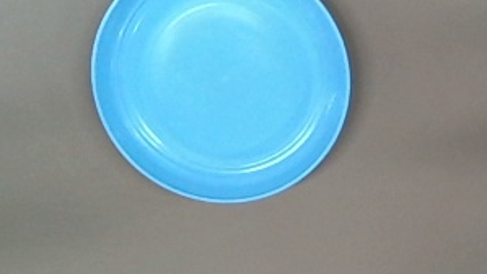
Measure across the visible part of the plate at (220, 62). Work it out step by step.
Physical size ≈ 20.4 cm
Edges: (92, 76), (349, 76)
Size in the image = 349 - 92 = 257 px
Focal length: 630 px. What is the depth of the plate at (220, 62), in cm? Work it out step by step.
Depth = focal length · physical size / size in the image = 630 · 20.4 / 257 = 50.0 cm
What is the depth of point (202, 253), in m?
0.567
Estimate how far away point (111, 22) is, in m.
0.487
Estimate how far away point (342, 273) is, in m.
0.575
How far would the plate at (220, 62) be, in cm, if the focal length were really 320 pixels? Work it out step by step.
Depth = focal length · physical size / size in the image = 320 · 20.4 / 257 = 25.4 cm
